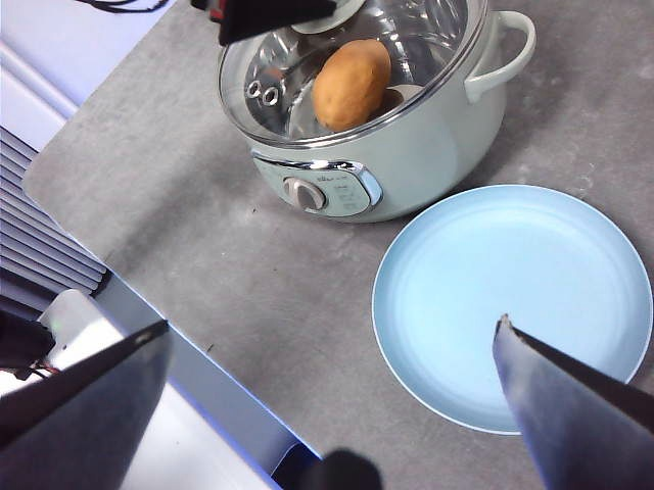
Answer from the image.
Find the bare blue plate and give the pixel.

(513, 305)

